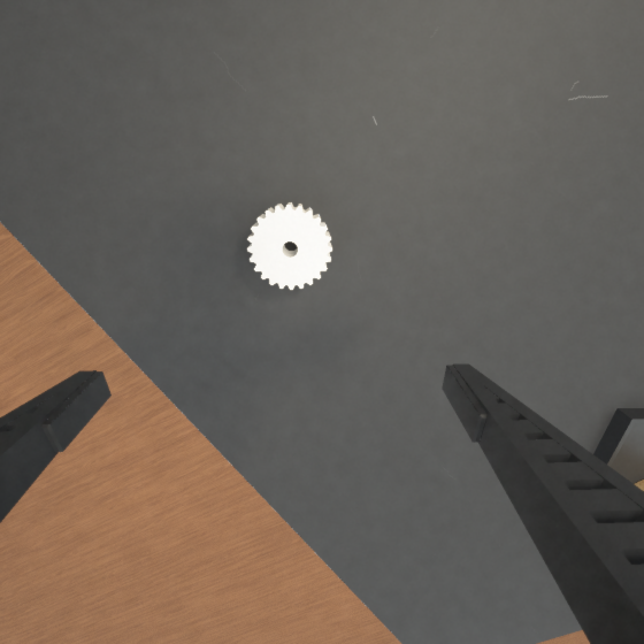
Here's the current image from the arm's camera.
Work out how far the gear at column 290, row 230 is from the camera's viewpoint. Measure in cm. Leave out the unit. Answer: 15.6
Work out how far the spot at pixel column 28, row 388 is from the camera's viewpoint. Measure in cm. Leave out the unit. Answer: 94.0
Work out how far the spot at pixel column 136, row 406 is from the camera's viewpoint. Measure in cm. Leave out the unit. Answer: 98.3
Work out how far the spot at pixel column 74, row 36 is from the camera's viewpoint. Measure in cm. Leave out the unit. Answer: 13.5
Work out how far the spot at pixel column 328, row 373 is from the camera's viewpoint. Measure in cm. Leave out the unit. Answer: 20.9
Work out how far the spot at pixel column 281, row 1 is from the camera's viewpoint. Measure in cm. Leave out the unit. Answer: 13.3
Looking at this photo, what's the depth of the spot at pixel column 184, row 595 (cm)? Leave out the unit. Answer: 140.6
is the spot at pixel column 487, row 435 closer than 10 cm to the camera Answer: yes
